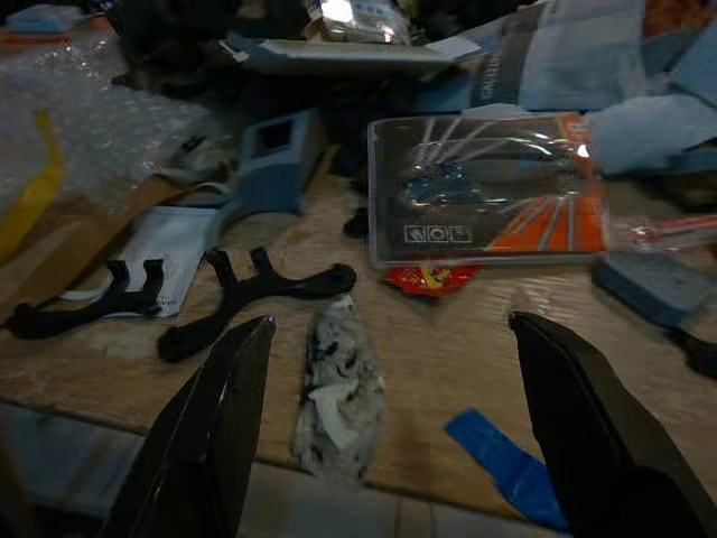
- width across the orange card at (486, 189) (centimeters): 11.9
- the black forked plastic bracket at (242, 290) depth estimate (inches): 8.4
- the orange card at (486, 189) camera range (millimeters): 241
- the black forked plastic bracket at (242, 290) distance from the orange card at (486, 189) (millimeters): 135
